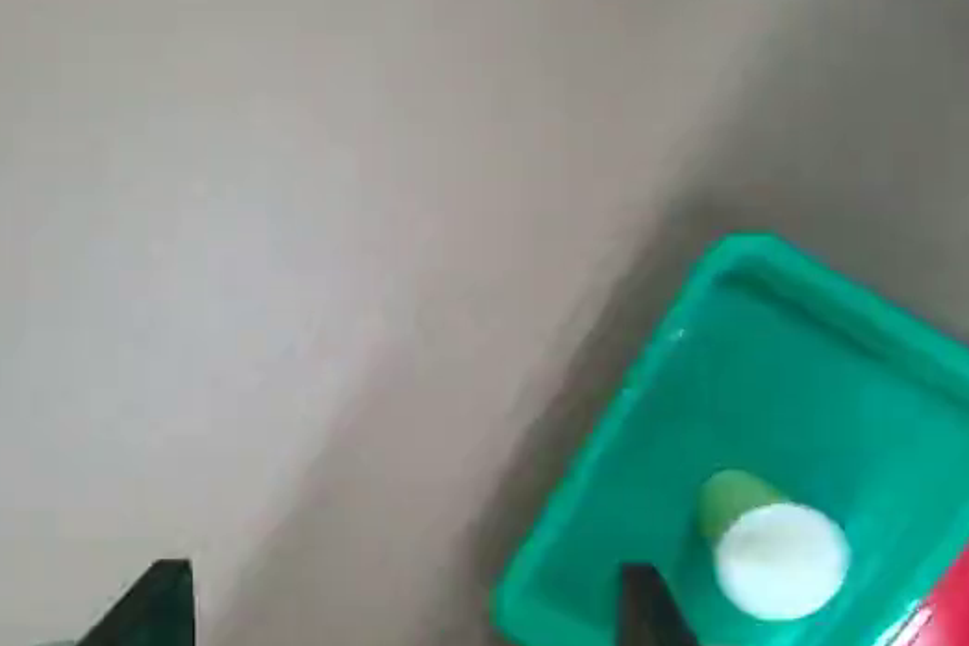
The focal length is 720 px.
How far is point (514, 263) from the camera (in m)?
0.469
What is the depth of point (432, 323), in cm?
47.5
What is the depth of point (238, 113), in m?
0.460
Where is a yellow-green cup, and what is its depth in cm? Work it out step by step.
Pixel: (764, 548)
Endpoints: (734, 606), (791, 500)
Size in the image = √((791 - 734)² + (606 - 500)²) = 120 px
True size ≈ 6.8 cm
Depth = focal length · true size / size in the image = 720 · 6.8 / 120 = 40.8 cm
